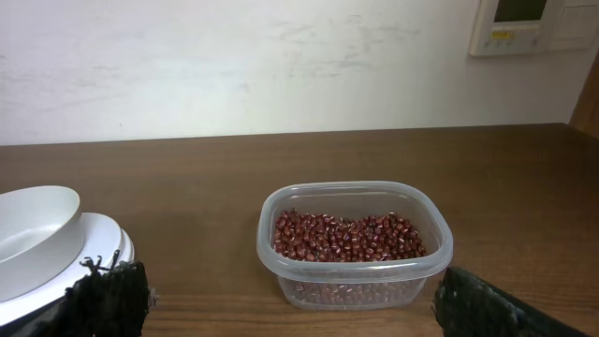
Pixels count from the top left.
To grasp the white bowl at pixel (36, 249), the jaws have to slide left.
In the gripper's forward direction, the gap from the tips to the white bowl at pixel (36, 249) measures 12cm.
